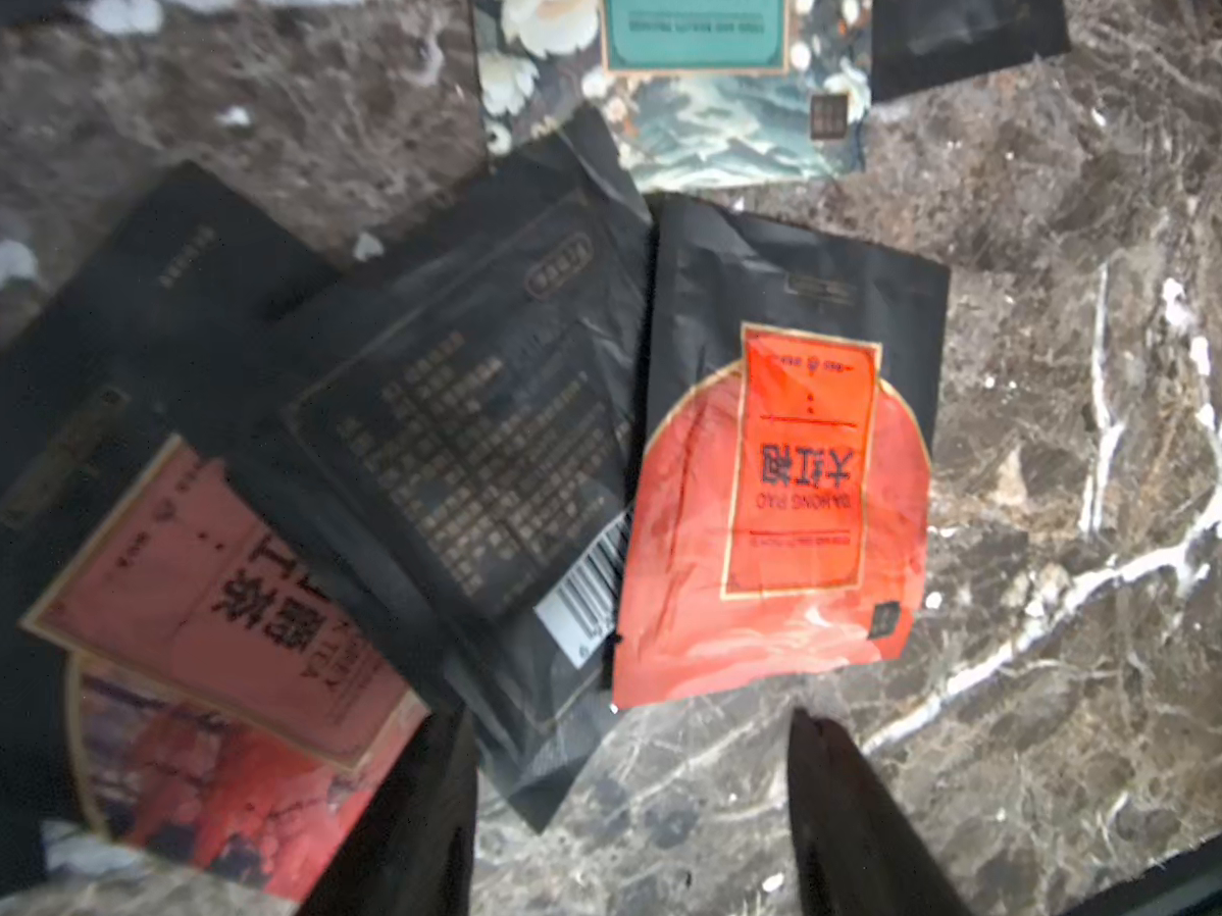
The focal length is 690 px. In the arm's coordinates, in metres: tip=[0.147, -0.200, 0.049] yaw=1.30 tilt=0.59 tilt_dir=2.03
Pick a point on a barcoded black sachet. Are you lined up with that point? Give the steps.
Barcoded black sachet: pixel (433, 460)
Spot straight below the gripper: (575, 650)
Gap right in the image ≈ -0.023 m
Gap up in the image ≈ 0.035 m
Image right, in the arm's axes = (cos(yaw), sin(yaw)) = (cos(1.30), sin(1.30)) = (0.267, 0.964)
Image up, in the arm's axes = (-sin(yaw), cos(yaw)) = (-0.964, 0.267)
Move = gap right · image right + gap up · image up = -0.023 · (0.267, 0.964) + 0.035 · (-0.964, 0.267) = (-0.040, -0.013) m
New position = tip + move = (0.147, -0.200) + (-0.040, -0.013) = (0.107, -0.213) m
Distance to move = √((-0.040)² + (-0.013)²) = 0.042 m
Lined up (within 0.02 m)? 0.042 ≥ 0.02, so no
